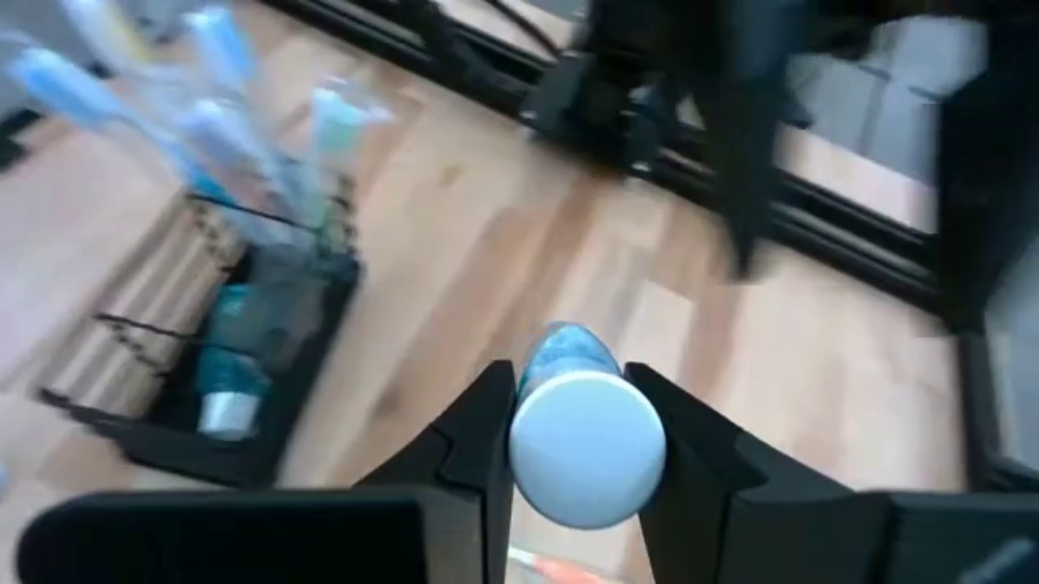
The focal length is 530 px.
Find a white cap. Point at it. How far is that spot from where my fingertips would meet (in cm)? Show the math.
Where the fingertips would meet: at (572, 384), depth ≈ 10.9 cm
White cap: at (586, 445), depth ≈ 7.6 cm
Forward = object depth - fingertip depth = 7.6 - 10.9 = -3.3 cm
Right of the fingertips ≈ -0.1 cm
Down from the fingertips ≈ 0.3 cm
Straight-line distance = √(forward² + right² + down²) = √((-3.3)² + (-0.1)² + 0.3²) = 3.3 cm
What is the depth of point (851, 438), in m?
0.383
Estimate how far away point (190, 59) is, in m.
0.443
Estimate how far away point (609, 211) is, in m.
0.450
